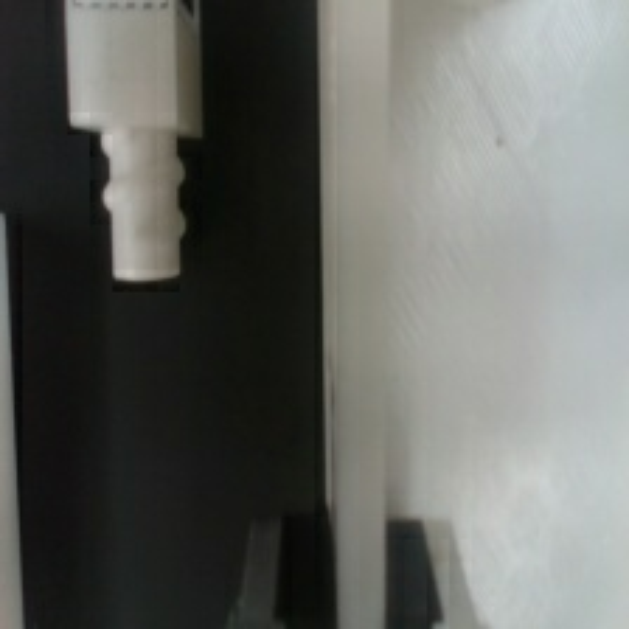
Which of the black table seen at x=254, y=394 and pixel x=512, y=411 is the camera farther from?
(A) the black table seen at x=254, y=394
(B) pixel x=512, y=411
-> A
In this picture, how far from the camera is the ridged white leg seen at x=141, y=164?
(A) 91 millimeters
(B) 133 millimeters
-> B
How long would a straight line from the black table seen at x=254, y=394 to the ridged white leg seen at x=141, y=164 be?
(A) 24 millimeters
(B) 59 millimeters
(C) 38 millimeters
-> B
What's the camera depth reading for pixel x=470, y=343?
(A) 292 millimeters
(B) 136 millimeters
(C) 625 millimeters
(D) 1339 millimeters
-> B
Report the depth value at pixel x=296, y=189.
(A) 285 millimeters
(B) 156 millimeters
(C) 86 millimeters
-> B
